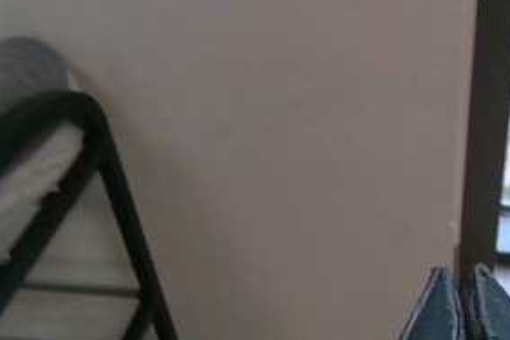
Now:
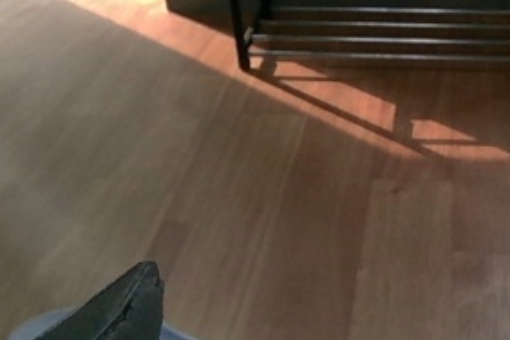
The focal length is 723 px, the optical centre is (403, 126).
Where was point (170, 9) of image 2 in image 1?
out of view
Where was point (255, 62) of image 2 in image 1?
hidden
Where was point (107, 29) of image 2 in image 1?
out of view
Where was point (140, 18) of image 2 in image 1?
out of view
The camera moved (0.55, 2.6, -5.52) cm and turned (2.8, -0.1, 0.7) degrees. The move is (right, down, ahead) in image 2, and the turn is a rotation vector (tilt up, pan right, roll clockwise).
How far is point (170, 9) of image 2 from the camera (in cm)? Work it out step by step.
Match in image 1: out of view, so can't triangulate
Depth ≈ 135.5 cm
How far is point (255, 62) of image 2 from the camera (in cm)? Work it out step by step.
Match in image 1: hidden, so can't triangulate
Depth ≈ 120.5 cm
